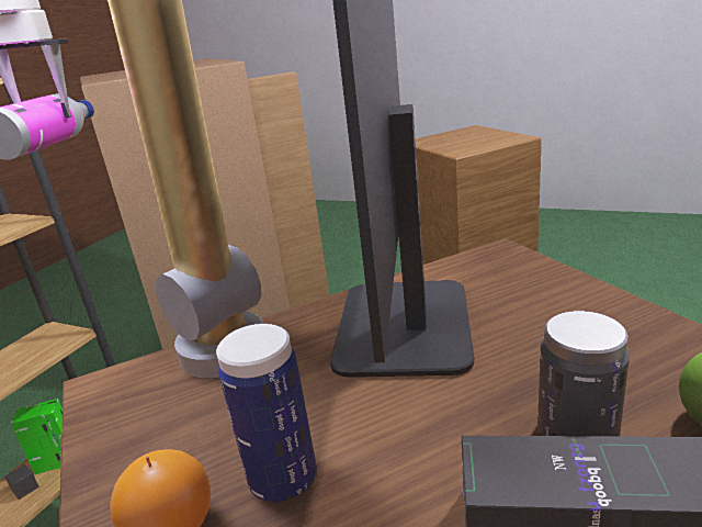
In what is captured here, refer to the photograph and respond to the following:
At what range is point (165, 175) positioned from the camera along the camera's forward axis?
22.40 inches

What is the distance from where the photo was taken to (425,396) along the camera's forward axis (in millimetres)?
585

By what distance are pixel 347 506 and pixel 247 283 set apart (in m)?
0.29

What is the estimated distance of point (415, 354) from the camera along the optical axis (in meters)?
0.64

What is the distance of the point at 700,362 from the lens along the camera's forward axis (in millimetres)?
484

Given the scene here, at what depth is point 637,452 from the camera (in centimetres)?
40.4

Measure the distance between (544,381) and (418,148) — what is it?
149.9 centimetres

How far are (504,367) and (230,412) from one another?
321 mm

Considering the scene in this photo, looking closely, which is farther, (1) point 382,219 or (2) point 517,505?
(1) point 382,219

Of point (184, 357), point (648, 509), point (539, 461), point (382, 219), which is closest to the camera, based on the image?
point (648, 509)

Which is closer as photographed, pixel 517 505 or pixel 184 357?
pixel 517 505

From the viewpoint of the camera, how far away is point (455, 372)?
61.0 centimetres

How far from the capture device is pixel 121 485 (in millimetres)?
429

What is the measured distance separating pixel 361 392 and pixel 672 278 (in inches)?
97.57

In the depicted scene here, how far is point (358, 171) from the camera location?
0.36 meters

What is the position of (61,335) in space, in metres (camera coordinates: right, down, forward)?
(-0.749, 0.186, 1.406)

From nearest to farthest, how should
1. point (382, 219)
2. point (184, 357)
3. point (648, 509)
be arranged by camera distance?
point (648, 509) < point (382, 219) < point (184, 357)

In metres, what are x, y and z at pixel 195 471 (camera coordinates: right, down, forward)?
(-0.127, 0.171, 0.446)

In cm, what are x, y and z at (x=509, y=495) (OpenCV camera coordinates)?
(11.2, 16.4, 38.3)

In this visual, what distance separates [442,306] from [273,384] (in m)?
0.36

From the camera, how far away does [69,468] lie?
0.55 meters

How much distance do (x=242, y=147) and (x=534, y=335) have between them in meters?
1.49

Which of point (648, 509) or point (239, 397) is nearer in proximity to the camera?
point (648, 509)
